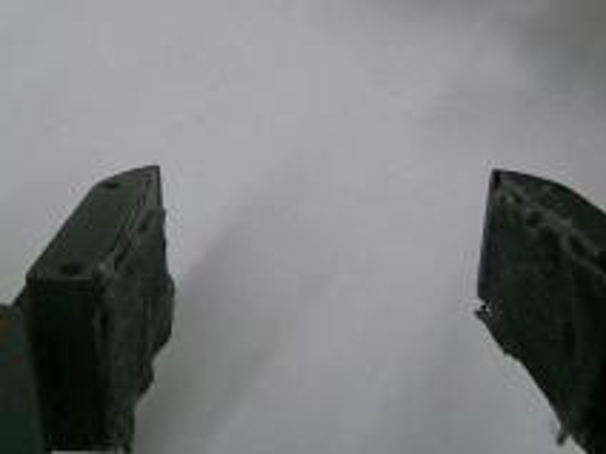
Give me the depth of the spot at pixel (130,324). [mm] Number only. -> 81
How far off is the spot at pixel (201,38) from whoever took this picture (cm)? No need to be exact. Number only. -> 16
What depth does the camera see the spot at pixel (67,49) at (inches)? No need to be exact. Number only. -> 6
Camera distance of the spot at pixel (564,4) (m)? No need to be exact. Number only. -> 0.22
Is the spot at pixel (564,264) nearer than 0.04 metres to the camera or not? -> No.
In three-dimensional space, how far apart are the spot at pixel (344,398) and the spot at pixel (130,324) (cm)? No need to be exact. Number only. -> 7
